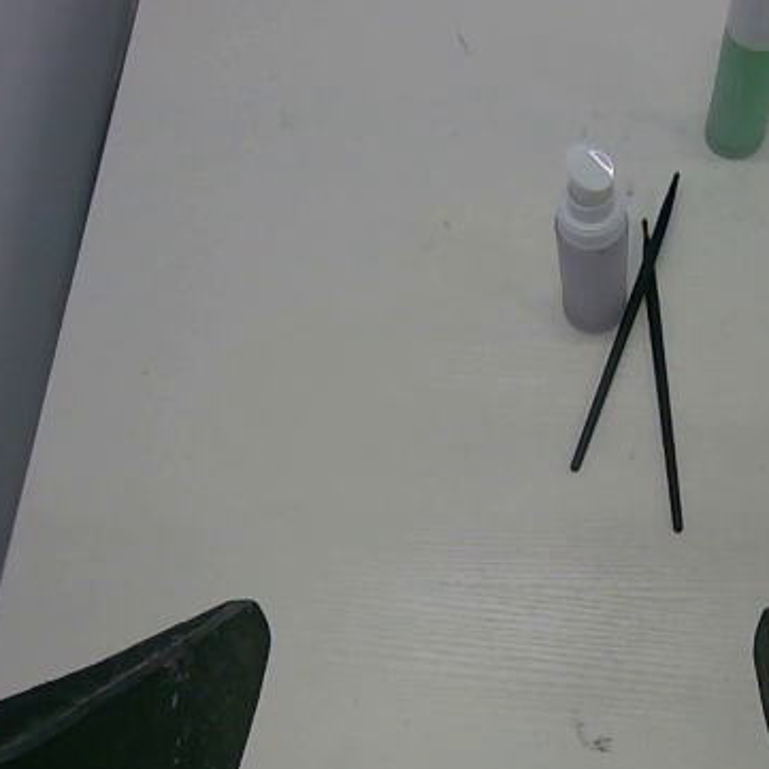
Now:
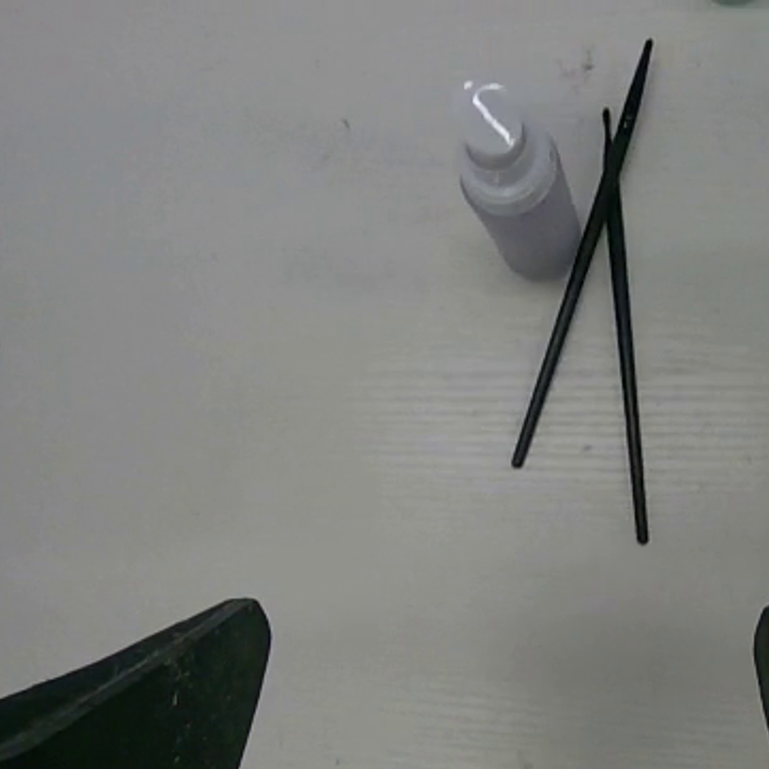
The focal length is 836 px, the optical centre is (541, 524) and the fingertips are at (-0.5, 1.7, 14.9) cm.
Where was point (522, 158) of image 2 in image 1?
[606, 203]
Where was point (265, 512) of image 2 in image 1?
[356, 505]
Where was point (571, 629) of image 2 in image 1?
[619, 602]
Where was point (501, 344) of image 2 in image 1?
[561, 377]
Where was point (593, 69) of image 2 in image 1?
[633, 195]
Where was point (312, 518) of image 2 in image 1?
[397, 510]
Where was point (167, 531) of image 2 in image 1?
[267, 520]
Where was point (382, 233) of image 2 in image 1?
[469, 296]
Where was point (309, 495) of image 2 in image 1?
[396, 491]
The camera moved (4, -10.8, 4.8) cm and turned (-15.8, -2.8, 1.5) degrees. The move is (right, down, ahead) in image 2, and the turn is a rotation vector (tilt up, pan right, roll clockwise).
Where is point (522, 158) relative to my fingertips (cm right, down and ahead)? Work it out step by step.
Same point in image 1: (606, 203)
Lens distortion: small
Without the rotation = (606, 203) rotated by (15.8, 2.8, -1.5) degrees = (649, -107)
Disparity in y = -107 − 158 = -265 px
Pixels from centre = -107 − 524 = -631 px
Depth = (focal length × move down − pixels from centre × move ahead) / disparity = (836 × (-10.8) − (-631) × 4.8) / (-265) = (-9028.8 − (-3028.8)) / (-265) = -6000 / (-265) = 22.6 cm
Right of the camera = (x − centre x) × depth / focal length = (522 − 541) × 22.6 / 836 = -0.5 cm
Down from the camera = (y − centre y) × depth / focal length = (158 − 524) × 22.6 / 836 = -9.9 cm
Offset = (right, down, depth) − fingertips = (-0.5, -9.9, 22.6) − (-0.5, 1.7, 14.9) = (0.0, -11.6, 7.7) cm
Would closing now pinch that exact spot? no
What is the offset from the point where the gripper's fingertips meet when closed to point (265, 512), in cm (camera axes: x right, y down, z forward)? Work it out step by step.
Same point in image 1: (356, 505)
Lens distortion: small
Without the rotation = (356, 505) rotated by (15.8, 2.8, -1.5) degrees = (388, 273)
Disparity in y = 273 − 512 = -239 px
Pixels from centre = 273 − 524 = -251 px
Depth = (focal length × move down − pixels from centre × move ahead) / disparity = (836 × (-10.8) − (-251) × 4.8) / (-239) = (-9028.8 − (-1204.8)) / (-239) = -7824 / (-239) = 32.7 cm
Right of the camera = (x − centre x) × depth / focal length = (265 − 541) × 32.7 / 836 = -10.8 cm
Down from the camera = (y − centre y) × depth / focal length = (512 − 524) × 32.7 / 836 = -0.5 cm
Offset = (right, down, depth) − fingertips = (-10.8, -0.5, 32.7) − (-0.5, 1.7, 14.9) = (-10.3, -2.2, 17.8) cm
Would closing now pinch that exact spot? no
